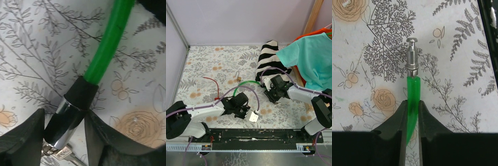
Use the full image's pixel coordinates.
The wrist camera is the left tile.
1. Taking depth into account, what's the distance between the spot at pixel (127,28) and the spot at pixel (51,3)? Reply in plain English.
The spot at pixel (127,28) and the spot at pixel (51,3) are 5.6 centimeters apart.
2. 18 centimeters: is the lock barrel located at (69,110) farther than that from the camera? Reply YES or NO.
NO.
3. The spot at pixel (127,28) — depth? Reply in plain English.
Relative to the camera, the spot at pixel (127,28) sits at a depth of 13.3 centimeters.
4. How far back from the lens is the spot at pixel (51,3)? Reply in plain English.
In this image, the depth of the spot at pixel (51,3) is roughly 12.3 centimeters.
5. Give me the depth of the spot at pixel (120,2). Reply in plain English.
From where the picture was taken, the spot at pixel (120,2) is about 12.1 centimeters away.
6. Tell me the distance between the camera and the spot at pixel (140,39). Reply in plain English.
The distance from the camera to the spot at pixel (140,39) comes out to 13.6 centimeters.
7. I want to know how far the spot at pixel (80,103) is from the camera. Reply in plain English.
The spot at pixel (80,103) appears at a camera distance of 12.9 centimeters.
